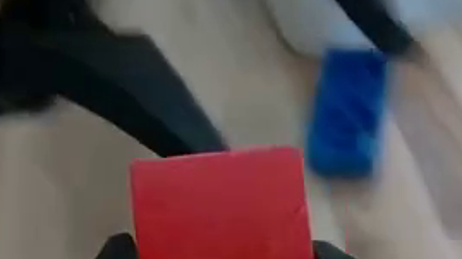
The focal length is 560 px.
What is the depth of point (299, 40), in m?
0.305
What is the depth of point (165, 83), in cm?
17.6
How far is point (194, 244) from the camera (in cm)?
9.5
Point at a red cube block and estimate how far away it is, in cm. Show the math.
Pixel: (218, 201)
Opposite edges: (138, 243), (309, 226)
Apparent span = √((309 − 138)² + (243 − 226)²) = 172 px
Actual span ≈ 2.9 cm
Depth = focal length × actual span / apparent span = 560 × 2.9 / 172 = 9.4 cm
